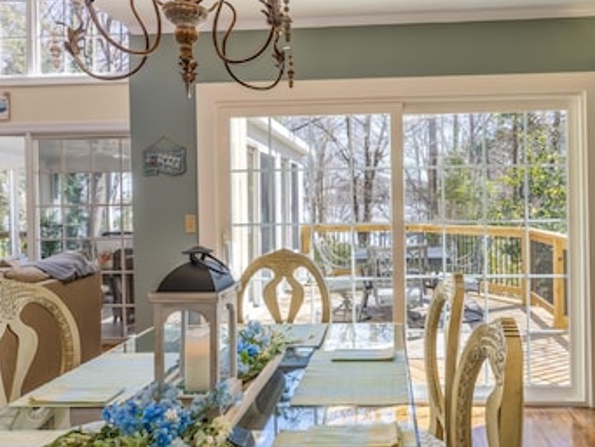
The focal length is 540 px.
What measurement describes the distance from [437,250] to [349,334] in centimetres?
107

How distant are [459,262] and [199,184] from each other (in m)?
1.61

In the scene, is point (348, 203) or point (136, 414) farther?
point (348, 203)

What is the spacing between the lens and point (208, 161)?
3.32 m

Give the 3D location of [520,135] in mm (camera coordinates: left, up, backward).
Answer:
(-1322, 521, -3033)

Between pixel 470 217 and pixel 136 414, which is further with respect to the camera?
pixel 470 217

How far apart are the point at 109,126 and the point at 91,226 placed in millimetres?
872

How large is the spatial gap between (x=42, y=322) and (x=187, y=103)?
4.85ft

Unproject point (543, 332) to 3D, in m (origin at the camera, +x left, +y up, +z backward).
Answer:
(-1.47, -0.65, -3.07)

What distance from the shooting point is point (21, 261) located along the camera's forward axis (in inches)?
171

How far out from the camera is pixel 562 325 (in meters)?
3.06

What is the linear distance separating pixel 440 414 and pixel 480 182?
67.1 inches

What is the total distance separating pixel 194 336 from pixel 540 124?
2451 millimetres

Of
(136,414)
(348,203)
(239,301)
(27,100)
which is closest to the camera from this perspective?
(136,414)

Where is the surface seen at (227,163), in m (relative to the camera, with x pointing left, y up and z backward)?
(0.39, 0.36, -3.31)

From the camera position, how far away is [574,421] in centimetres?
282

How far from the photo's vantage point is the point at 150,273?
11.3 feet

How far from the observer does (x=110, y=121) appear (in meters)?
4.86

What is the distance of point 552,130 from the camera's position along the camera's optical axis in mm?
2996

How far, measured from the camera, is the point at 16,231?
6.36 m

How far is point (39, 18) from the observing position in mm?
5177

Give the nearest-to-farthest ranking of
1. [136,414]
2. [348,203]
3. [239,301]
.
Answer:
[136,414]
[239,301]
[348,203]

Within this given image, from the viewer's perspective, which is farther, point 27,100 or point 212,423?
point 27,100
